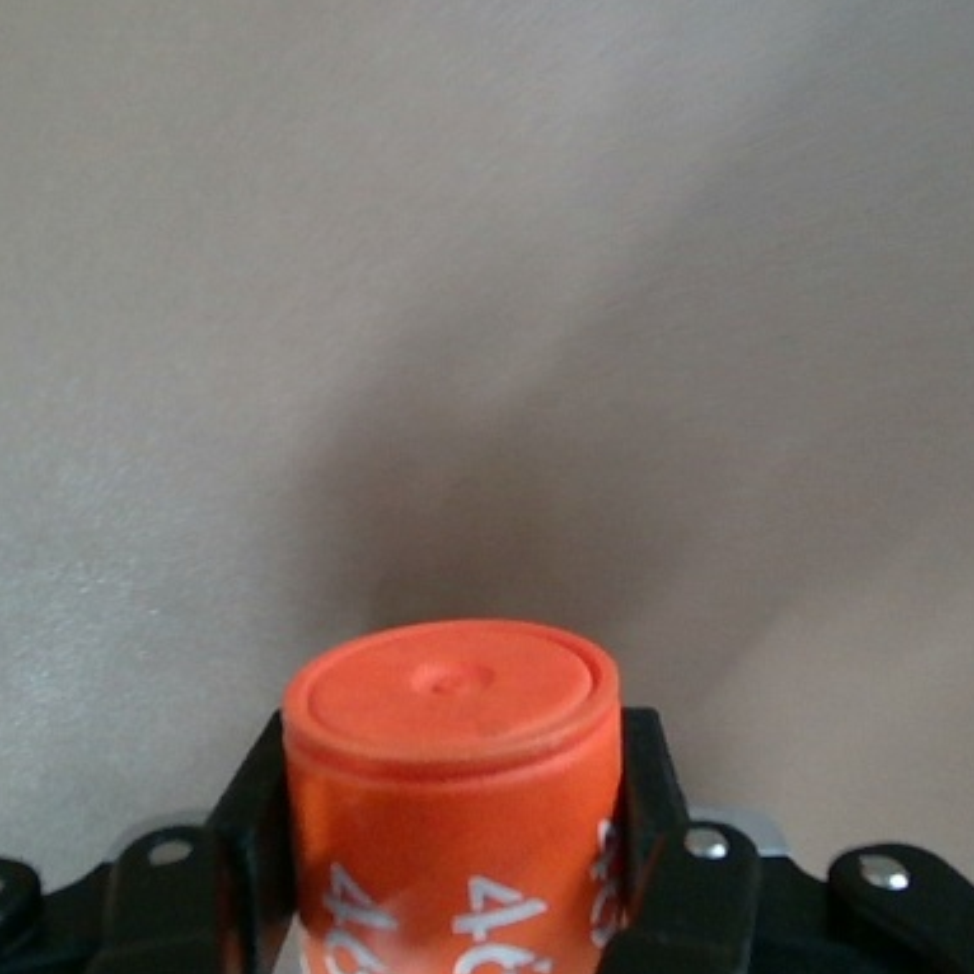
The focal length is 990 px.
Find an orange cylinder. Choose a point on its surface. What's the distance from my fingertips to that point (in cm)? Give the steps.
Where the fingertips would meet: pixel (467, 760), depth ~ 16.4 cm
Orange cylinder: pixel (451, 746), depth ~ 11.7 cm
Ahead = object depth - fingertip depth = 11.7 - 16.4 = -4.7 cm
Right of the fingertips ~ 0.1 cm
Down from the fingertips ~ -2.0 cm
Total distance = sqrt(ahead**2 + right**2 + down**2) = sqrt((-4.7)**2 + 0.1**2 + (-2.0)**2) = 5.1 cm
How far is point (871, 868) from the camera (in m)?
0.107
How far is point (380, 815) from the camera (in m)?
0.117
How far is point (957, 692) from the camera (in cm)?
18.2
